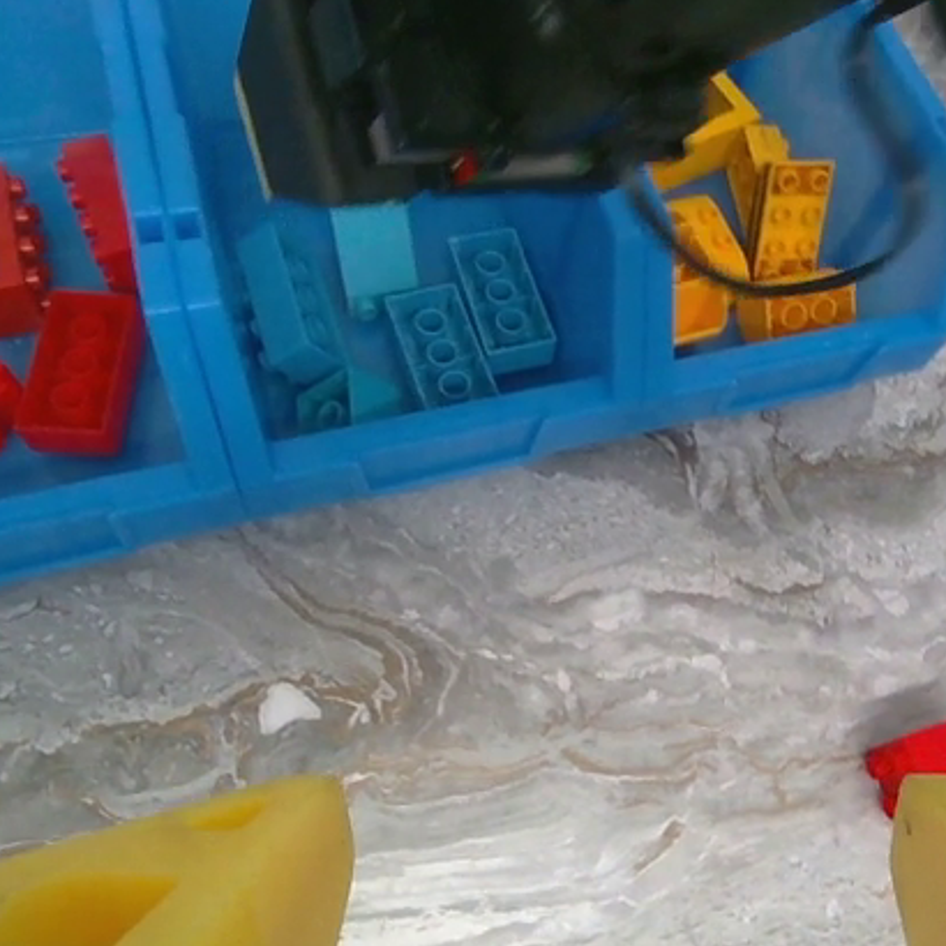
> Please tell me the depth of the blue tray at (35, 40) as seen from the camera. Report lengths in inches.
14.5
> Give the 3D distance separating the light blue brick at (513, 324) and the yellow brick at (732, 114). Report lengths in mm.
170
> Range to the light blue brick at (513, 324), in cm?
40.0
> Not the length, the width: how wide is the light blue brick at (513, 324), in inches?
1.2
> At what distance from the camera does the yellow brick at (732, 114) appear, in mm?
461
